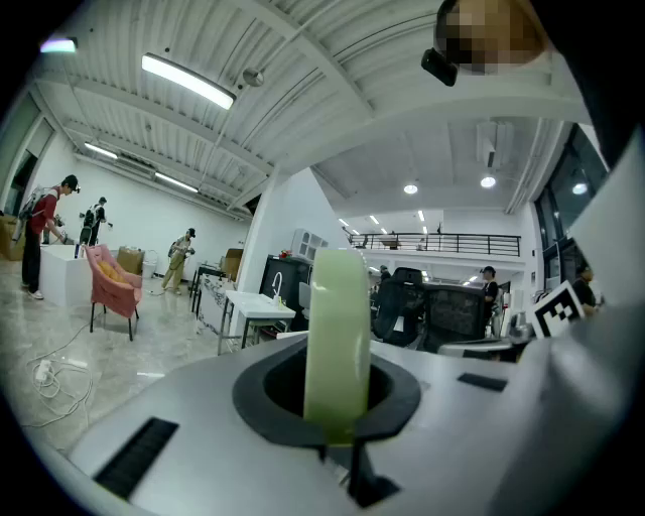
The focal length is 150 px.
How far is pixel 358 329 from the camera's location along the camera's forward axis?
0.068 m

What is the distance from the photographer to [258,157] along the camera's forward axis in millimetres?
2206

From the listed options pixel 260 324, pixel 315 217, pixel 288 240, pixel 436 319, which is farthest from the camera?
pixel 315 217

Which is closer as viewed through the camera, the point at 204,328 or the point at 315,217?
the point at 204,328

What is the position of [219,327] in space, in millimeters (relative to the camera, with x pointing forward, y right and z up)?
(1881, -1509, -1020)

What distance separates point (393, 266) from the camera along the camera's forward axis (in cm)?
630.4

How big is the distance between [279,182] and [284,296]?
5.454 feet

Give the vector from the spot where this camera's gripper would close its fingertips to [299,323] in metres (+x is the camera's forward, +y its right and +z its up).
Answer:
(1.826, -0.302, -0.821)

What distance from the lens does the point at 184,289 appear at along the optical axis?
124.02 inches

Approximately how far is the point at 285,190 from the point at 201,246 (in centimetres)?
343.7

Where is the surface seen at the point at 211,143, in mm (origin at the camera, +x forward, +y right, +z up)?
(1661, -1663, 1725)

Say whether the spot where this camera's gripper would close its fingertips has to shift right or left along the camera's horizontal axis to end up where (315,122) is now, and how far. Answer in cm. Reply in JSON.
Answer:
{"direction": "left", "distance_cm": 7.7}

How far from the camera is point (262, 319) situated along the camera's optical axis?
3.809 ft

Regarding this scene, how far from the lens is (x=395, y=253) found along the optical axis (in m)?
6.148

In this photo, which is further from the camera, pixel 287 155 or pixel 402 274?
pixel 287 155

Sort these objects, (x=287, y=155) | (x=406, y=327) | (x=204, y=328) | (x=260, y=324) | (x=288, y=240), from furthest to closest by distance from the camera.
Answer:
(x=288, y=240) → (x=287, y=155) → (x=204, y=328) → (x=406, y=327) → (x=260, y=324)

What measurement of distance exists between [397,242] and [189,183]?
300.45 inches

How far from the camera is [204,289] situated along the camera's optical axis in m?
1.734

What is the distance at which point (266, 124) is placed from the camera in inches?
60.83

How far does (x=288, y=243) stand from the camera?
340.2 centimetres

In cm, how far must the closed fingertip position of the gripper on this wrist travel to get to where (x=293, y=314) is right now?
136.6

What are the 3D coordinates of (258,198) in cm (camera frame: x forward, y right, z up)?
(348.8, -157.4, 149.6)

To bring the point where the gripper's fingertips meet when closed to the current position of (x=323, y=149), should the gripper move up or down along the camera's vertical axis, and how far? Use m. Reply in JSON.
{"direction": "up", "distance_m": 1.359}

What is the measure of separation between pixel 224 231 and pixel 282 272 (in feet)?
11.898

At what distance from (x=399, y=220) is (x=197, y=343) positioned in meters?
7.792

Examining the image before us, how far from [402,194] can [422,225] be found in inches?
64.77

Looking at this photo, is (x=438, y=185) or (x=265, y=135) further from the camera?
(x=438, y=185)
